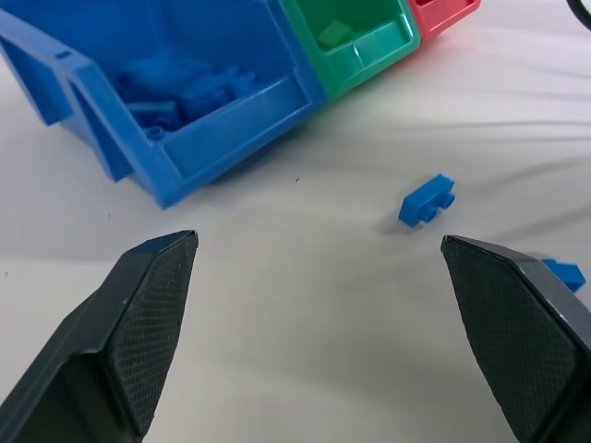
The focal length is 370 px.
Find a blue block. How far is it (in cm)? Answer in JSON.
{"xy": [434, 196], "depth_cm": 18.8}
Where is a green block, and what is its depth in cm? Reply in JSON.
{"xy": [347, 57], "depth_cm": 24.3}
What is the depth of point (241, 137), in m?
0.194
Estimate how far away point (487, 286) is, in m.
0.081
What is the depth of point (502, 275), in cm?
7.5
